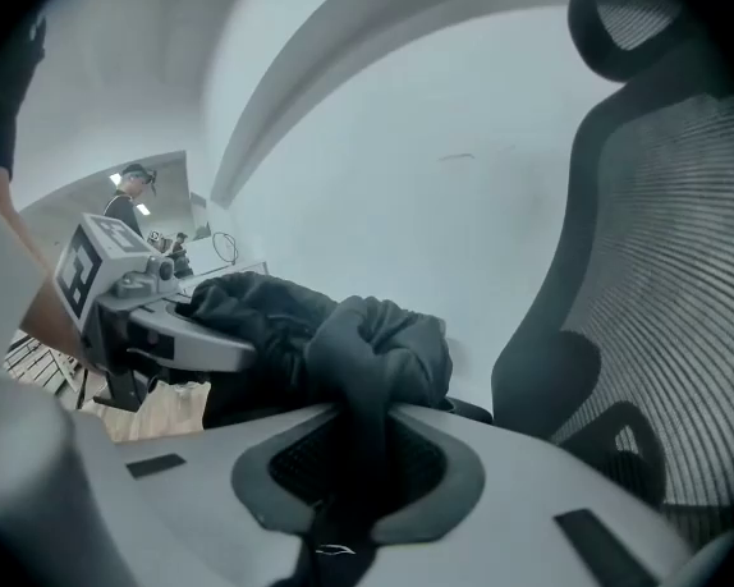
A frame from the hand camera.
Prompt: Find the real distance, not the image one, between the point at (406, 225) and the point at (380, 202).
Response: That's roughly 10.2 cm.

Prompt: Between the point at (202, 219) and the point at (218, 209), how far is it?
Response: It's about 108.6 cm.

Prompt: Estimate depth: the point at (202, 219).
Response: About 225.5 cm.

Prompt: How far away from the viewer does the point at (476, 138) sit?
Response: Estimated at 29.5 cm.

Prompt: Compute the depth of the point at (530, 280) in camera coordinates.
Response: Roughly 32.2 cm from the viewpoint.

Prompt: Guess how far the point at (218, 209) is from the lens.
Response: Its depth is about 164.2 cm.

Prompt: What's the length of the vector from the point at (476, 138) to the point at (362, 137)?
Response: They're about 31.1 cm apart.

